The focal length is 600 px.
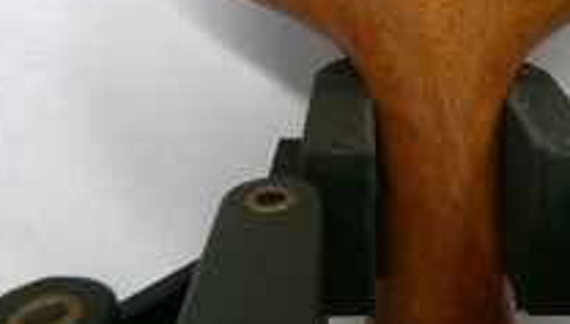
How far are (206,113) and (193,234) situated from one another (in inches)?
0.90

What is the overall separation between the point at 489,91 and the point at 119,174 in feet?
0.240

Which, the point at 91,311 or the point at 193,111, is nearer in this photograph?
the point at 91,311

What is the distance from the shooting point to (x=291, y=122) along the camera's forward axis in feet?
0.377

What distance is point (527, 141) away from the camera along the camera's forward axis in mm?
72

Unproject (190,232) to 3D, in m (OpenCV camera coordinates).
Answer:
(-0.017, 0.013, 0.117)

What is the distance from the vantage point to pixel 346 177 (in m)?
0.074

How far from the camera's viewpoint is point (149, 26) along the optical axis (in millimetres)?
123

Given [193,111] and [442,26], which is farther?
[193,111]

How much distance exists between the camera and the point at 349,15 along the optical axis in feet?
0.260

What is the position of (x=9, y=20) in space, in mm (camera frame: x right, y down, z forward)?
(-54, -29, 128)

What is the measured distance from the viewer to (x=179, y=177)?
118mm

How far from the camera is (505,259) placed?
81mm

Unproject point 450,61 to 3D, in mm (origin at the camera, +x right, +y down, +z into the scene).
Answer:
(22, -13, 77)

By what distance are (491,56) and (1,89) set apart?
97 mm

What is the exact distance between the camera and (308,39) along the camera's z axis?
0.116 metres

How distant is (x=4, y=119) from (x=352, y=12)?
3.14 inches

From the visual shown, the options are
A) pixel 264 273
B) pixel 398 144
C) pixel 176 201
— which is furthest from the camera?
pixel 176 201

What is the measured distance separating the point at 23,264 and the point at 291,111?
0.190 feet

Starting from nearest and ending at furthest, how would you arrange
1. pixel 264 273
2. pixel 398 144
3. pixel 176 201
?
pixel 264 273 → pixel 398 144 → pixel 176 201

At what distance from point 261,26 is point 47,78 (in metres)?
0.043

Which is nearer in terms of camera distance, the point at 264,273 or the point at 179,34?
the point at 264,273

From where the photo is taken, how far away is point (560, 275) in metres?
0.074
